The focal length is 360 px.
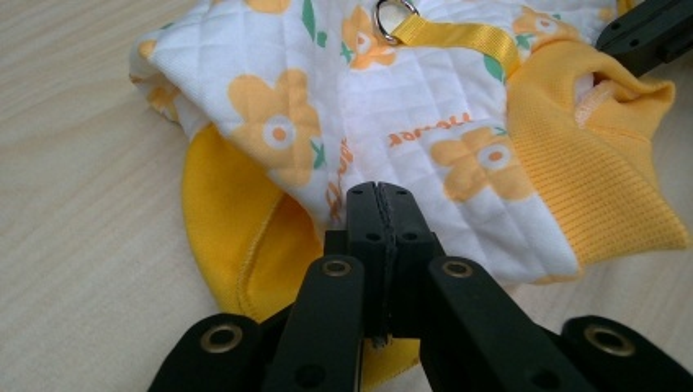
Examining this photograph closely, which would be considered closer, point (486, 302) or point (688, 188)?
point (486, 302)

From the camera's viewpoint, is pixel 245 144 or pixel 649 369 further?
pixel 245 144

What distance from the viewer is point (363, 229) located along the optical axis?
8.3 centimetres

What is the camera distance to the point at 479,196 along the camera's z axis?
94mm

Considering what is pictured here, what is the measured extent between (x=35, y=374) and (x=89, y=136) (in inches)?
3.08

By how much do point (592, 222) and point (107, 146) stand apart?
15.6 cm

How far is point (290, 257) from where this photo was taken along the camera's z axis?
9.9 centimetres

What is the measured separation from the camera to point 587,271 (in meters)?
0.13

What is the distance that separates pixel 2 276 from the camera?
0.10m

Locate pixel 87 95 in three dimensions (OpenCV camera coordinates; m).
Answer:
(-0.100, -0.039, 0.136)

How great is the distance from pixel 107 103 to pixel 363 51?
0.341 ft

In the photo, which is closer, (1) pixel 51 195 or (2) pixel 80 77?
(1) pixel 51 195

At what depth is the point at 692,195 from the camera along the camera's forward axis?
0.15 meters

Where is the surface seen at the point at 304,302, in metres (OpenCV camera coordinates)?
(-0.007, 0.019, 0.063)

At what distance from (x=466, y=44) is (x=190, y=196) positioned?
4.56 inches

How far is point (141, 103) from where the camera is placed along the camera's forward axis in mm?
138

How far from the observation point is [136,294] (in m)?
0.11
